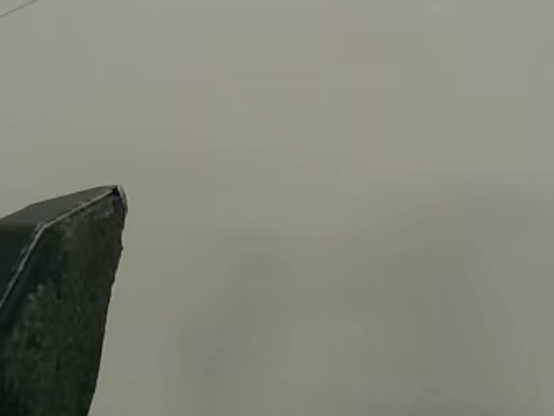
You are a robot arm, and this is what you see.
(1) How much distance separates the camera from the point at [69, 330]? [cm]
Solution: 7.6cm
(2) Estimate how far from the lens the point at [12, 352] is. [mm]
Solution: 63mm
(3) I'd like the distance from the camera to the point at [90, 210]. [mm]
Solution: 86mm
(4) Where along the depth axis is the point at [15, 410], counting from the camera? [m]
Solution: 0.063m
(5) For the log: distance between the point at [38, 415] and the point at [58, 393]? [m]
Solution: 0.004m
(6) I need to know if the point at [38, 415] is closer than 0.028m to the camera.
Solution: No
